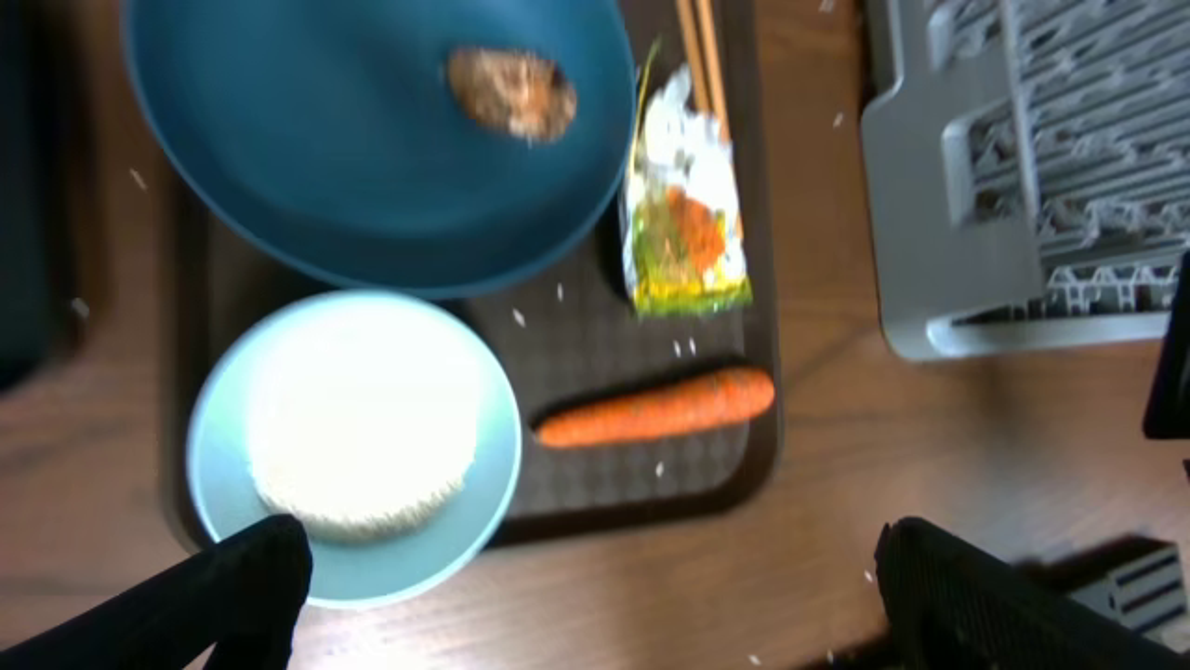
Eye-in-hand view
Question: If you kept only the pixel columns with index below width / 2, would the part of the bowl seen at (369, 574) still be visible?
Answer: yes

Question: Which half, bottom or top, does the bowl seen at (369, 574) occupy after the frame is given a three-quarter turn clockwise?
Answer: bottom

